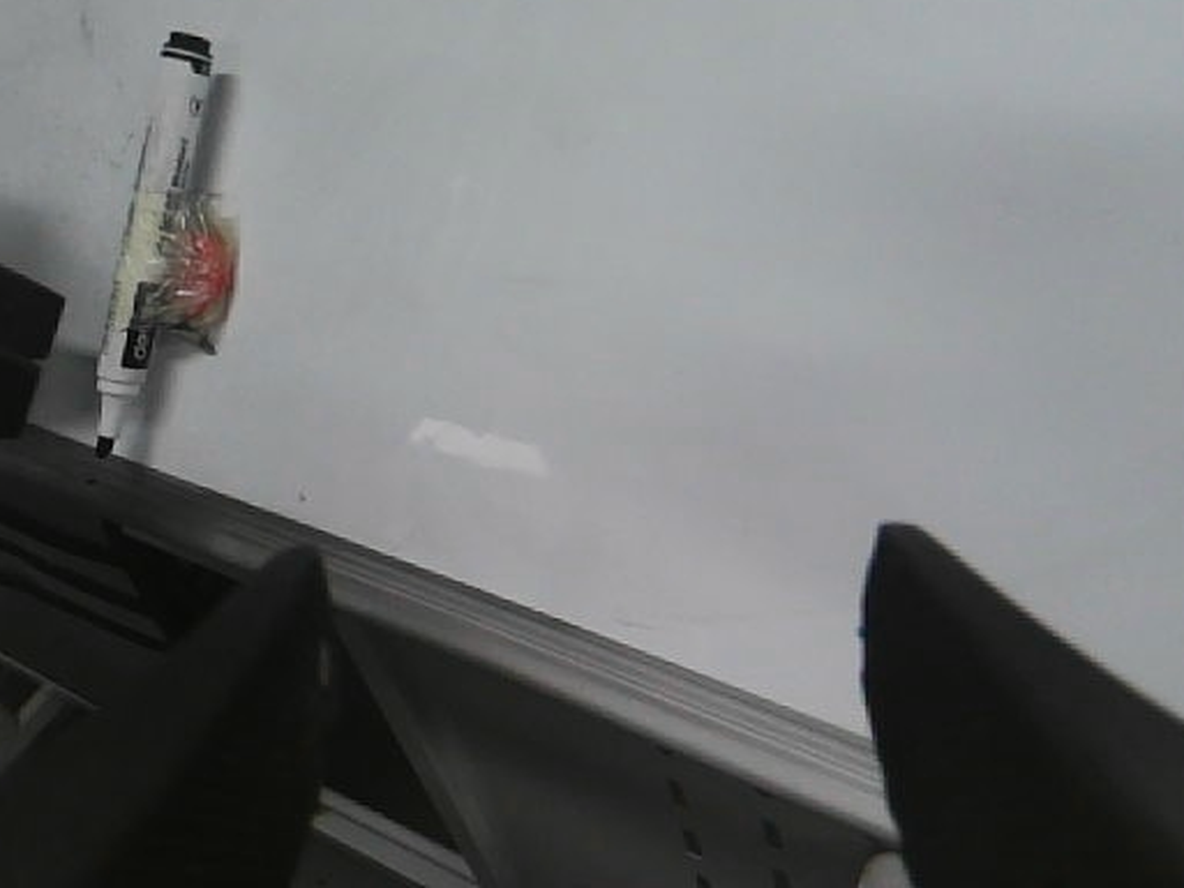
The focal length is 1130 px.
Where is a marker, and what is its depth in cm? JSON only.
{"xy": [167, 155], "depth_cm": 37.8}
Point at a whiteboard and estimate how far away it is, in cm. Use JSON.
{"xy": [725, 201], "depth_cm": 29.7}
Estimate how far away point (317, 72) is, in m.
0.37
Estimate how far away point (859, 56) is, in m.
0.28
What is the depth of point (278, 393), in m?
0.36
